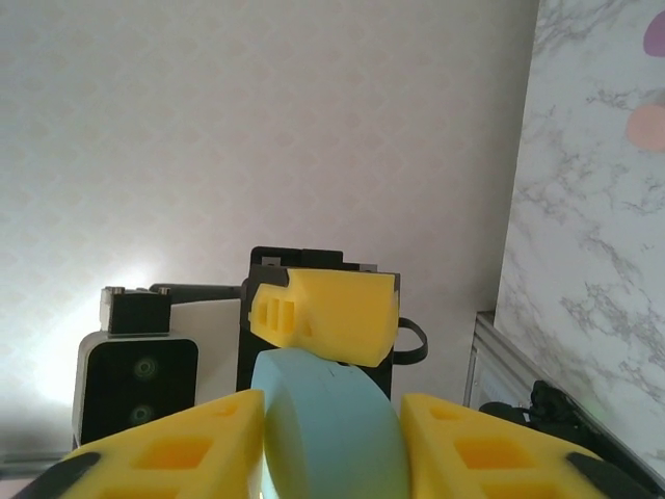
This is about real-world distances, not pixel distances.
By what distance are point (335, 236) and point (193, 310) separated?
54.6 centimetres

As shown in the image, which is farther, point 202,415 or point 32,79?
point 32,79

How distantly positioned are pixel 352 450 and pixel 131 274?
2.306 feet

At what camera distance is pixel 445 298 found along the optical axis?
784 millimetres

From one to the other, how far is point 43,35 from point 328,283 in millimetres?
704

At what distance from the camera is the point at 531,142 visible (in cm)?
62.3

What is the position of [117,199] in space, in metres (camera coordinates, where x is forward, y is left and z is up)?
(0.657, 0.346, 0.086)

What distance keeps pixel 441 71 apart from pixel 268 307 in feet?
2.153

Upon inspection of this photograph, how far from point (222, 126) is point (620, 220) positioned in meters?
0.560

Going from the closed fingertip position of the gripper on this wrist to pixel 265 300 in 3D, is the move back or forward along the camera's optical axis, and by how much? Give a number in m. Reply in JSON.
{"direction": "forward", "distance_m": 0.052}

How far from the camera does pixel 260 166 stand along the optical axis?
0.674 m

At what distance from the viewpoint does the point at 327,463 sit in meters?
0.077

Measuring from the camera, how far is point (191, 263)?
70.0 cm

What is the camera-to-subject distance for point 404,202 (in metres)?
0.724

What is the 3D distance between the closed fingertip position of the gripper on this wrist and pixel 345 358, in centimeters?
1.9

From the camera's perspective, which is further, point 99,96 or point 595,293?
point 99,96

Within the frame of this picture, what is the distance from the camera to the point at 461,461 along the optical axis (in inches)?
2.45

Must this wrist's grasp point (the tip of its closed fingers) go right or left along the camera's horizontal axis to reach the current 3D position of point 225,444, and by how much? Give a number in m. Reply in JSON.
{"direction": "left", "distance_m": 0.018}

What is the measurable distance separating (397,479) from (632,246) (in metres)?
0.479

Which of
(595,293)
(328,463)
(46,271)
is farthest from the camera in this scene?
(46,271)

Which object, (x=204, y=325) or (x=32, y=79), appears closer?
(x=204, y=325)

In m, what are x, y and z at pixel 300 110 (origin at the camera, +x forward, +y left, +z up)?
(0.662, 0.051, 0.229)

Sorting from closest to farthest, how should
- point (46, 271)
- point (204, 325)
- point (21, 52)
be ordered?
point (204, 325) → point (21, 52) → point (46, 271)

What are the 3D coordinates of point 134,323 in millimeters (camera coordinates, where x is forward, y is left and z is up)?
(164, 79, -29)

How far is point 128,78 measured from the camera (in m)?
0.616

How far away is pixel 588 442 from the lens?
48.3 centimetres

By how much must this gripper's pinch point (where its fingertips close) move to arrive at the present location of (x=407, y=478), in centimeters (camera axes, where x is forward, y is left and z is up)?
(-1.2, -1.5, -1.0)
